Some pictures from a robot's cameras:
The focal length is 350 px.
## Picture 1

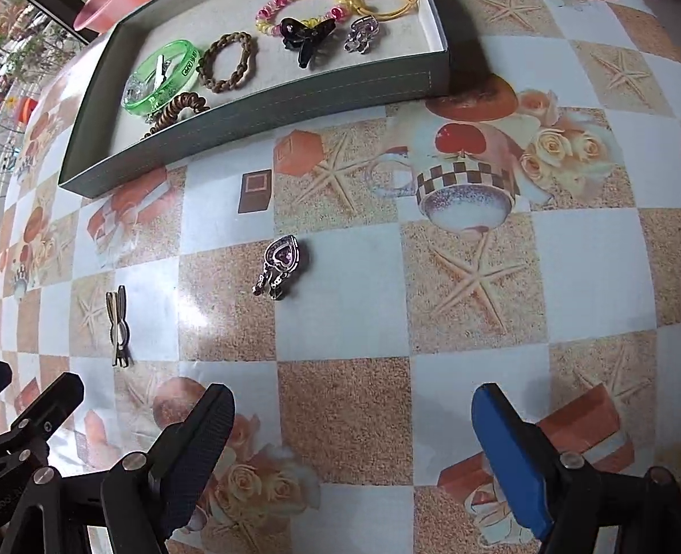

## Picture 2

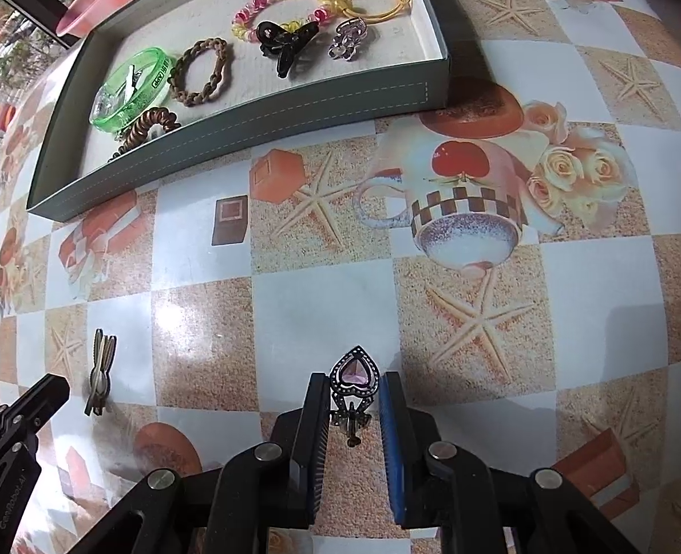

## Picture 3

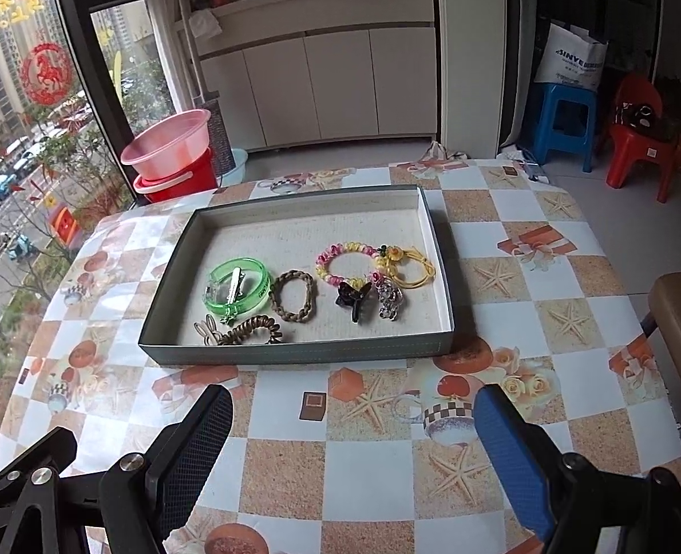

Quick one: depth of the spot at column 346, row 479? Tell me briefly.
Close to 22.8 cm.
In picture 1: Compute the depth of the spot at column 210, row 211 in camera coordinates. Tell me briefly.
20.0 cm.
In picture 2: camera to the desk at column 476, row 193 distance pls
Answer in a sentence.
That's 14.6 cm.
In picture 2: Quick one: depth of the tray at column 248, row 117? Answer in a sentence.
It's about 14.9 cm away.
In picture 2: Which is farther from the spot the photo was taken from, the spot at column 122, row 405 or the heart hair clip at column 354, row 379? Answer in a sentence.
The farther one is the spot at column 122, row 405.
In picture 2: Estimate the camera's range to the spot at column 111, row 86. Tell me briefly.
20.9 cm from the camera.
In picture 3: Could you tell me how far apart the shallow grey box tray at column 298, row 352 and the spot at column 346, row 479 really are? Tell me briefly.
11.1 cm or so.
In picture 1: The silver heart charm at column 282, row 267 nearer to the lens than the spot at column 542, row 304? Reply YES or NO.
NO.
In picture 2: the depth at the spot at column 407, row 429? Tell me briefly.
8.3 cm from the camera.
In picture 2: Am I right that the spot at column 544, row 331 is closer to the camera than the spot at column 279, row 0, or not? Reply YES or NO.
YES.
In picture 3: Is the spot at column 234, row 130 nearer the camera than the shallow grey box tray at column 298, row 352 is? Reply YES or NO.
NO.
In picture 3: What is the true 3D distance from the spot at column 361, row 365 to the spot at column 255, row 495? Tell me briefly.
Just about 14.1 cm.
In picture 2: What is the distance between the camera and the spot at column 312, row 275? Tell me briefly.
Estimated at 15.6 cm.
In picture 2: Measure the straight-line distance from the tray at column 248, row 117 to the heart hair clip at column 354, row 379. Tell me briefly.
Best guess: 12.5 cm.
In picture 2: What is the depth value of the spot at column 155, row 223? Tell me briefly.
Roughly 18.5 cm from the viewpoint.
